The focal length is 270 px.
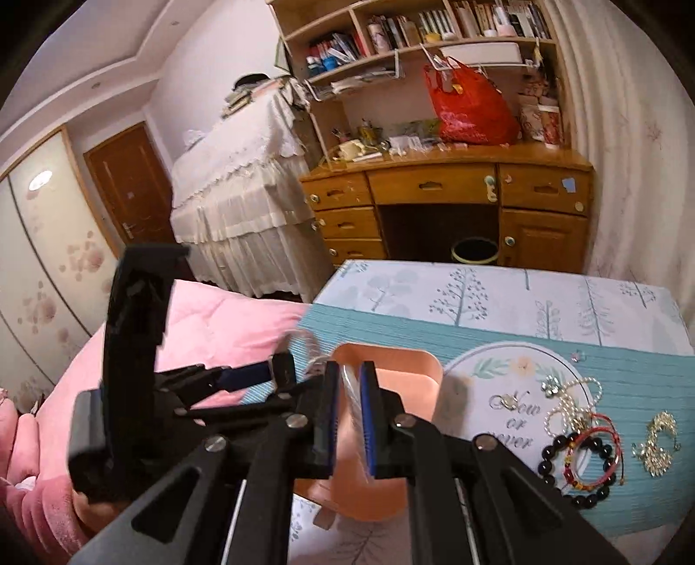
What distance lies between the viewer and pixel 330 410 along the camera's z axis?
8.8 centimetres

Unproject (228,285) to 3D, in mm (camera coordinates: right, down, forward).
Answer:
(-917, -104, 1881)

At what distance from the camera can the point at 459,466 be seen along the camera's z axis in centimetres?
6.2

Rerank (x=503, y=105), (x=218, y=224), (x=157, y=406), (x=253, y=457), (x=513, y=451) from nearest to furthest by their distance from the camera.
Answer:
(x=253, y=457)
(x=157, y=406)
(x=513, y=451)
(x=503, y=105)
(x=218, y=224)

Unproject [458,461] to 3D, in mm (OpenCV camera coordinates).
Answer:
(32, 48, 63)

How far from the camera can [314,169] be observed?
1.173 metres

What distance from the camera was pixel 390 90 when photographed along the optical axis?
106.9 centimetres

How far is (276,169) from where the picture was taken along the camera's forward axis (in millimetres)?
1148

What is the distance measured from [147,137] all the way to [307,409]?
3700 millimetres

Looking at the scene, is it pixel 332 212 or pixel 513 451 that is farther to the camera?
pixel 332 212

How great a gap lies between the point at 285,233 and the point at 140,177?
8.477 ft

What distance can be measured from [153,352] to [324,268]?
139.8 cm

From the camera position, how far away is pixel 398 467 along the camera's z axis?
65mm

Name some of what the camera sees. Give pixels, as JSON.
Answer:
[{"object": "blurred white strand", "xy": [353, 391]}]

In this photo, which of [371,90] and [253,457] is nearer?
[253,457]

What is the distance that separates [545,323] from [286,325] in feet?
1.799

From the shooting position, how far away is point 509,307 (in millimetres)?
320

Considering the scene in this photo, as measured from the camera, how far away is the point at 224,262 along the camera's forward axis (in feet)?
5.587
